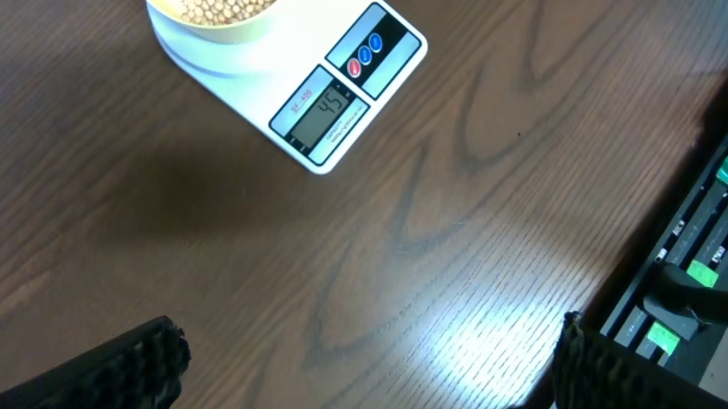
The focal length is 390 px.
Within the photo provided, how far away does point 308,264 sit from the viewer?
327mm

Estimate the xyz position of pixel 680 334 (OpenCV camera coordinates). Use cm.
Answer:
(26.5, 10.9, 31.4)

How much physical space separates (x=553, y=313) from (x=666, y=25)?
11.57 inches

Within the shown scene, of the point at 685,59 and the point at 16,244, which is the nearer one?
the point at 16,244

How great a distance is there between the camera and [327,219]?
33.2cm

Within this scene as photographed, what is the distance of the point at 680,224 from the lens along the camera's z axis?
330 millimetres

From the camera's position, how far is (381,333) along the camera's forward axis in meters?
0.322

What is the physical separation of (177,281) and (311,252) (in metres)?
0.113

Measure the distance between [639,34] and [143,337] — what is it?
0.455 meters

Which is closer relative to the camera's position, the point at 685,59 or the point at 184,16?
the point at 184,16

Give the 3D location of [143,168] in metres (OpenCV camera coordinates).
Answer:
(-0.187, -0.031, 0.333)

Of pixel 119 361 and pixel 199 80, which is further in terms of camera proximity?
pixel 199 80

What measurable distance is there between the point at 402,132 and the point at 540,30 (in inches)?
6.44

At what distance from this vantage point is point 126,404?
75 mm

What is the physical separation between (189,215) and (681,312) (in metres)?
0.412

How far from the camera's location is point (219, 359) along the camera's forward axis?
316mm

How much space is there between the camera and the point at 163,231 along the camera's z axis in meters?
0.327

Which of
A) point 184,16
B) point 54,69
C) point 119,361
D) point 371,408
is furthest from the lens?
point 54,69

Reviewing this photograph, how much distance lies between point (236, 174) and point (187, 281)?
0.321 ft

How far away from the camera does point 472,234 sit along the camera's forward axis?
0.333 m

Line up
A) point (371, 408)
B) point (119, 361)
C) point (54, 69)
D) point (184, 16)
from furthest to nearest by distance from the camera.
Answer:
point (54, 69) > point (371, 408) > point (184, 16) > point (119, 361)

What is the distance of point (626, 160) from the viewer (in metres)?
0.344

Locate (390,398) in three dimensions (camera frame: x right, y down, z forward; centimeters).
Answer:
(2.2, 16.0, 31.7)
